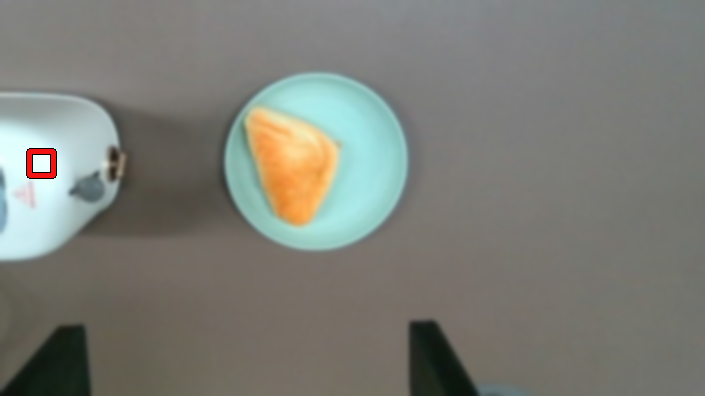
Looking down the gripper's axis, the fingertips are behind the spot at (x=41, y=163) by 303 mm.
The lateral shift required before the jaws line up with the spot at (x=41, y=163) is 199 mm left.
